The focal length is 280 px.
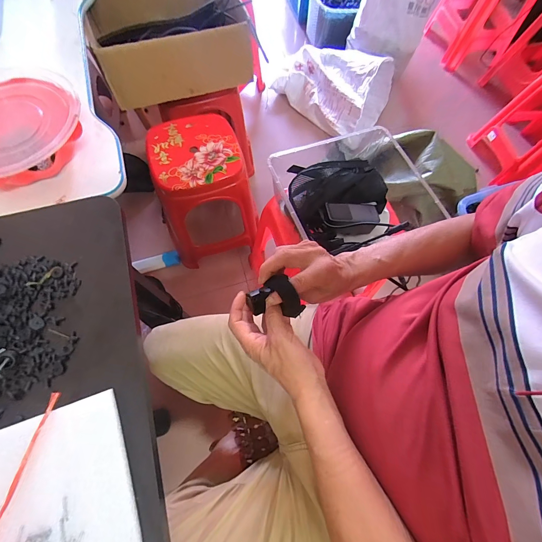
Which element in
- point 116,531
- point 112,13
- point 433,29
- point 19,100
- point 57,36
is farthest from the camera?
point 433,29

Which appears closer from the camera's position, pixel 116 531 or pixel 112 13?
pixel 116 531

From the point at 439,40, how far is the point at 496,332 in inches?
96.80

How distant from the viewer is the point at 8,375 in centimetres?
30.4

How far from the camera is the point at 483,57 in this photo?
1795mm

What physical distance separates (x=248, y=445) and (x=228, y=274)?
73.9 cm

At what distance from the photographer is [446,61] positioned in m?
1.81

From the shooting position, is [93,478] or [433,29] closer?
[93,478]

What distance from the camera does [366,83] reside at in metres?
1.30

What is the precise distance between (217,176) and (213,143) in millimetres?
124

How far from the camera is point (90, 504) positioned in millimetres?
258

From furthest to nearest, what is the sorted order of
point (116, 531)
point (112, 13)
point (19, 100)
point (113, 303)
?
point (112, 13) → point (19, 100) → point (113, 303) → point (116, 531)

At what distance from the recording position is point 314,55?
1517mm

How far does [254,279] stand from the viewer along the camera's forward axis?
1119 millimetres

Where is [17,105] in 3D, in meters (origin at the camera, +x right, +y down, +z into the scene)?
(-0.440, -0.288, 0.490)

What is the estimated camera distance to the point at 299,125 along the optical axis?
1.52 meters

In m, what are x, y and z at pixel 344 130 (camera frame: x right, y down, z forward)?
(0.360, -0.692, 1.386)

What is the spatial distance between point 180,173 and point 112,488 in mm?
719

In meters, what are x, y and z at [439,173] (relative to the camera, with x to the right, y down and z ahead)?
(0.630, -0.365, 1.055)

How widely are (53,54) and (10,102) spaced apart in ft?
0.76

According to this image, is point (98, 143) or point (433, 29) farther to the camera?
point (433, 29)

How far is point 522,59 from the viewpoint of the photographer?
1751mm

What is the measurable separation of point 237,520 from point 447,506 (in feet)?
0.87
